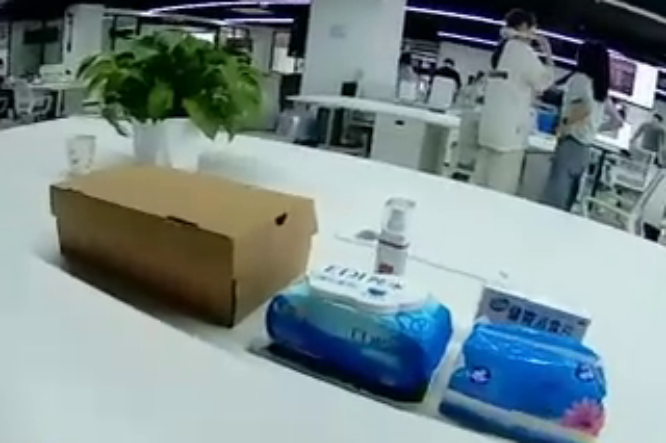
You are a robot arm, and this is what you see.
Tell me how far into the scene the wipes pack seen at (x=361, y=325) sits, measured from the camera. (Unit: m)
Around 0.341 m
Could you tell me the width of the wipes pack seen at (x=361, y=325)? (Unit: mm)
Around 94 mm
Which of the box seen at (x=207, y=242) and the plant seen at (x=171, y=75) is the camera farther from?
The plant
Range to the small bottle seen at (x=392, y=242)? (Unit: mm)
Around 422 mm
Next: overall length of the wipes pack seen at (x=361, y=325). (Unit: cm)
Around 13.8 cm
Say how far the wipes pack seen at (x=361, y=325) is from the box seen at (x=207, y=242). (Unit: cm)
Around 15.3 cm
